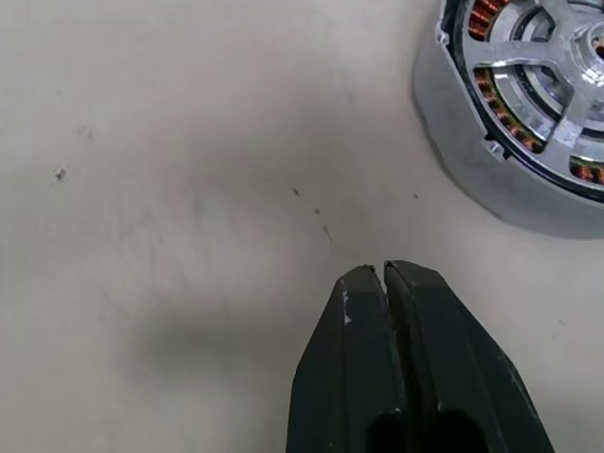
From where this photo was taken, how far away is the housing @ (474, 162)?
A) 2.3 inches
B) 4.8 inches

B) 4.8 inches

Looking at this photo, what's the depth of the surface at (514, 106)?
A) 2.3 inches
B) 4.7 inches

B) 4.7 inches

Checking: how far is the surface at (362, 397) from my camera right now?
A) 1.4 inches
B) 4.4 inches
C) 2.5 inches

C) 2.5 inches

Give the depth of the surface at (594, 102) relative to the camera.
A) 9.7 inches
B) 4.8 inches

B) 4.8 inches

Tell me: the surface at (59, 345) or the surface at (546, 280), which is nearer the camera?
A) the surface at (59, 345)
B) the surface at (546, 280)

A) the surface at (59, 345)

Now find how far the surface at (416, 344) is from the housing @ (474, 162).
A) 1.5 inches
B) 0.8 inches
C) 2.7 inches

C) 2.7 inches

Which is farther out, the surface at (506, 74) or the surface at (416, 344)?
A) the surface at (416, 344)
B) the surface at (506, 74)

B) the surface at (506, 74)

